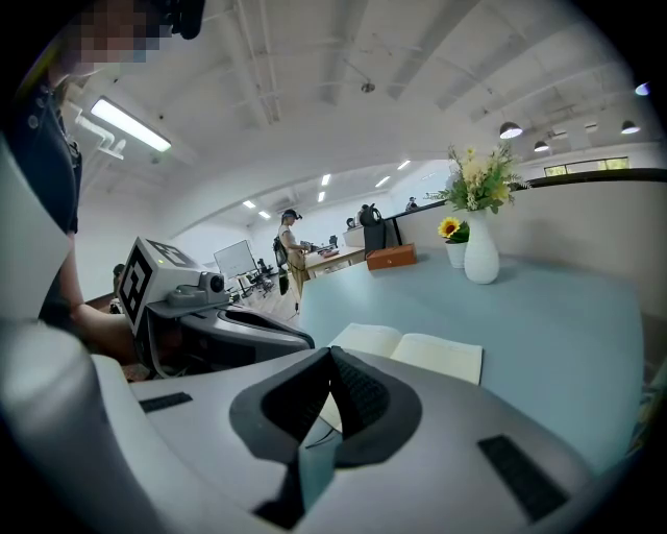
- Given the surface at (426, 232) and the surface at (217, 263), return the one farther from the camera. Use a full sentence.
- Measured from the camera, the farther of the surface at (426, 232) and the surface at (217, 263) is the surface at (217, 263).
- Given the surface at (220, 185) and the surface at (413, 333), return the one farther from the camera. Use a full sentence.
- Measured from the camera, the farther of the surface at (220, 185) and the surface at (413, 333) is the surface at (220, 185).
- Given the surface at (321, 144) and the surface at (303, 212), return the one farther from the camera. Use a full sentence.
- Measured from the camera, the farther of the surface at (321, 144) and the surface at (303, 212) is the surface at (303, 212).
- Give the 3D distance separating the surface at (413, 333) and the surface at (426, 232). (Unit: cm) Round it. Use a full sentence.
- The surface at (413, 333) and the surface at (426, 232) are 77 cm apart.
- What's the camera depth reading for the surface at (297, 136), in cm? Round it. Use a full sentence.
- From the look of it, the surface at (297, 136) is 224 cm from the camera.
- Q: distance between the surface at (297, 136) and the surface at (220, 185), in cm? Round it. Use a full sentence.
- The straight-line distance between the surface at (297, 136) and the surface at (220, 185) is 160 cm.
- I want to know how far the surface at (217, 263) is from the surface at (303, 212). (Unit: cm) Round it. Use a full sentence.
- As the crow flies, the surface at (217, 263) to the surface at (303, 212) is 308 cm.
